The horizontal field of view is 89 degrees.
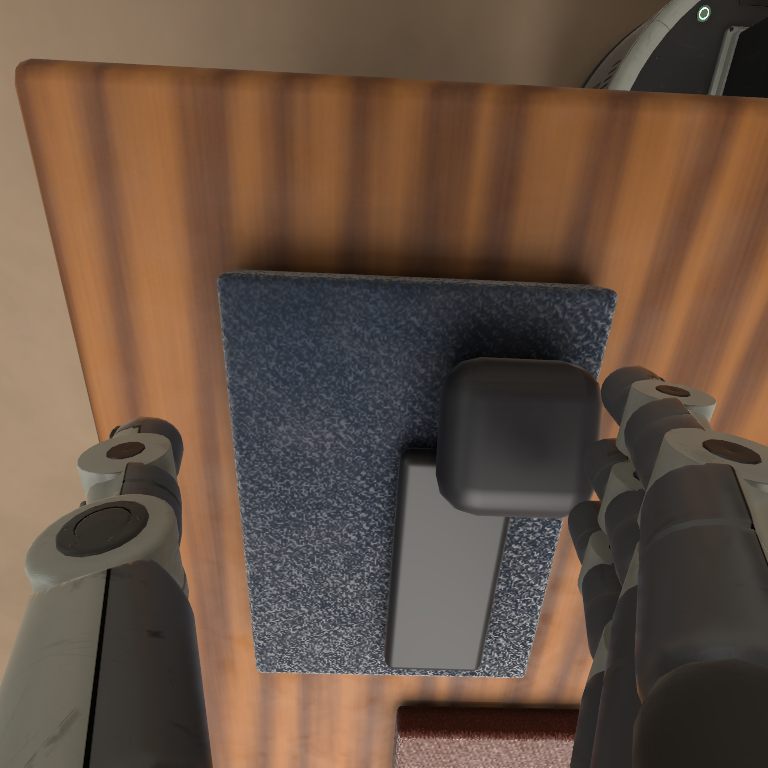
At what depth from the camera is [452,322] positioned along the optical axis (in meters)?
0.23

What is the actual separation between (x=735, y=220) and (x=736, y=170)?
29mm

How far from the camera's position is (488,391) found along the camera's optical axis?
20.0 centimetres

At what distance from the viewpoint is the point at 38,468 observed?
47.78 inches

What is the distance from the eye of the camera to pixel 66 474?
122.2 cm

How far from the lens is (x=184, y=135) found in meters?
0.23

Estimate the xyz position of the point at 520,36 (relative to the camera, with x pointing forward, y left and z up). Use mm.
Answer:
(850, -298, 758)

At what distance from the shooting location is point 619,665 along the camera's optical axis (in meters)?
0.08

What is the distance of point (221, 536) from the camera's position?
33.0 cm

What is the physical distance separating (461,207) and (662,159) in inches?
4.83

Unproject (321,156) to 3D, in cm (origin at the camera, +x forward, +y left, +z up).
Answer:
(23.4, 3.7, 13.6)

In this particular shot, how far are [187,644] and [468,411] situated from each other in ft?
0.51

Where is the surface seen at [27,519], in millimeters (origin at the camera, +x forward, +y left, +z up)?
(1280, 1171, -445)

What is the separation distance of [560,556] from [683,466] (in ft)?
1.01

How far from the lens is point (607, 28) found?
0.85 meters

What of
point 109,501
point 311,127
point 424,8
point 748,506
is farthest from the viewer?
point 424,8

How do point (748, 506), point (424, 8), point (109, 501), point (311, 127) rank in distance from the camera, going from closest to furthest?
1. point (748, 506)
2. point (109, 501)
3. point (311, 127)
4. point (424, 8)

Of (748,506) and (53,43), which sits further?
(53,43)

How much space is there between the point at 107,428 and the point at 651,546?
342mm

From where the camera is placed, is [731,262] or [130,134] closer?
[130,134]

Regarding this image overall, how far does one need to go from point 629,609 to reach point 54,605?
0.12 m

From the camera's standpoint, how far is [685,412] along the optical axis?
0.10 meters

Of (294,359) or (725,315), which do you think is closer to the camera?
(294,359)
